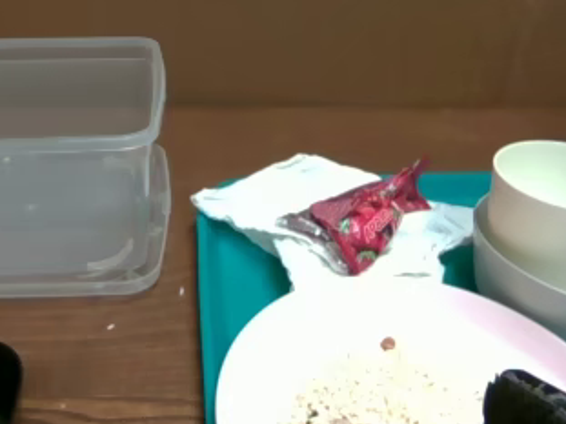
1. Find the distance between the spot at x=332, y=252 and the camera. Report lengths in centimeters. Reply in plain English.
From the viewpoint of this photo, the spot at x=332, y=252 is 35.7 cm away.
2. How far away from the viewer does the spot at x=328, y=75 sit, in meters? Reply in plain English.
The camera is separated from the spot at x=328, y=75 by 0.617 m.
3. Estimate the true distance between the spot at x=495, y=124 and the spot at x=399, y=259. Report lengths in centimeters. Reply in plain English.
Measured point to point, the spot at x=495, y=124 and the spot at x=399, y=259 are 30.5 cm apart.
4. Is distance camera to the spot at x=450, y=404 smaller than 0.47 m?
yes
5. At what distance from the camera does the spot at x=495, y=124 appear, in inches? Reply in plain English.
In camera coordinates, the spot at x=495, y=124 has a depth of 24.1 in.
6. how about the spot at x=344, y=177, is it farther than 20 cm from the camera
yes
